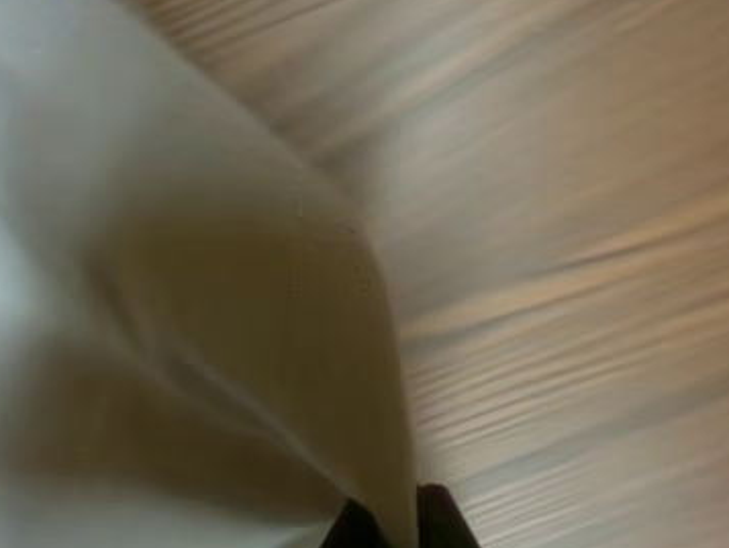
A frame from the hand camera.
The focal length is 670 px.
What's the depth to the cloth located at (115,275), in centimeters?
Roughly 25.2 cm.
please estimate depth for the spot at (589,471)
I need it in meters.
Roughly 0.277 m.
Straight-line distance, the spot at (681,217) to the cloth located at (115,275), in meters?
Roughly 0.220 m.
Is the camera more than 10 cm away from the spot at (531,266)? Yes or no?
Yes.
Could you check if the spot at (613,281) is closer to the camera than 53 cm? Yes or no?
Yes.
